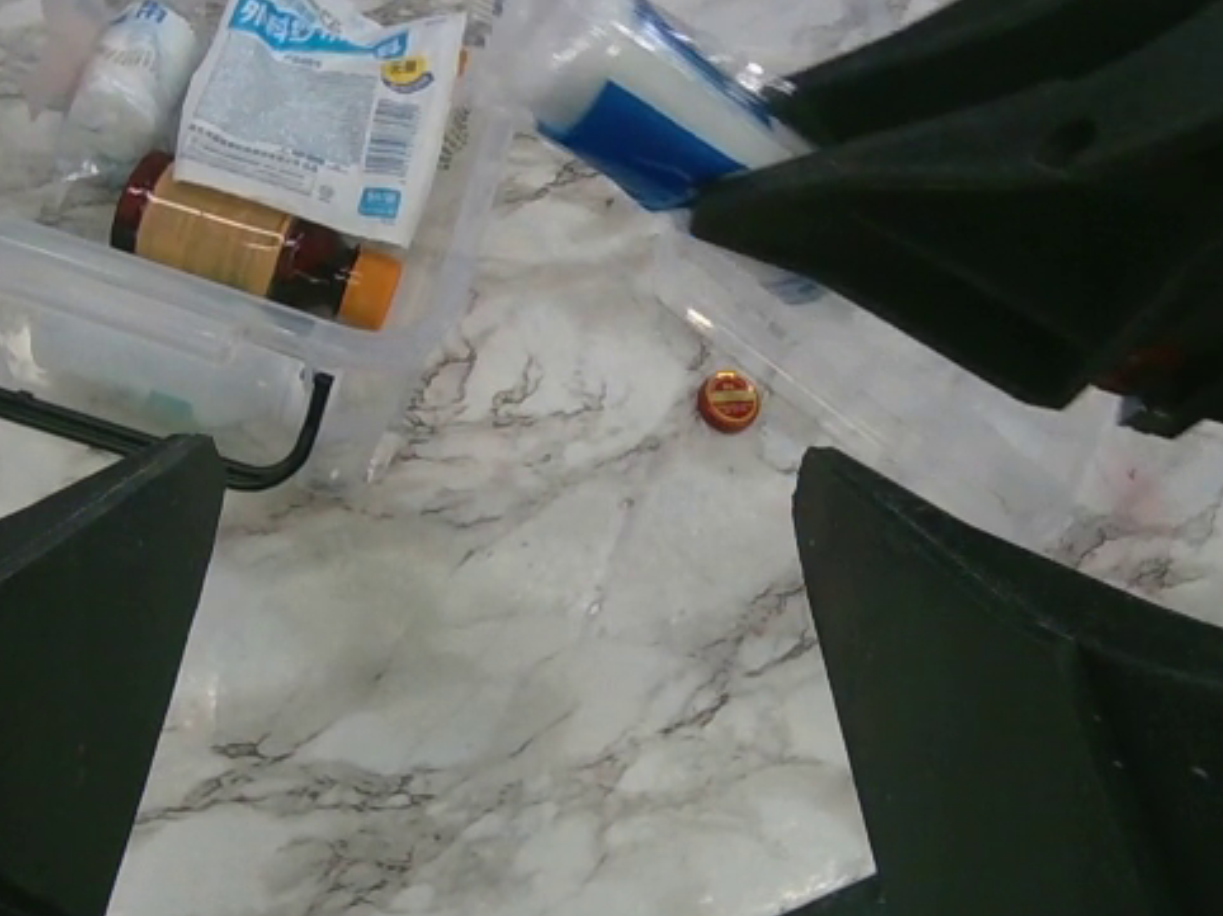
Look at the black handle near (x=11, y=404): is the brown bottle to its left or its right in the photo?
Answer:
right
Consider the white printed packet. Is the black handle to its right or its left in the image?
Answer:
left
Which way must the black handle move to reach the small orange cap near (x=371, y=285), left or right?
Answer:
right
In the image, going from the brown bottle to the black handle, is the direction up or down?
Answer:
down
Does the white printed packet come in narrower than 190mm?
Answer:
yes
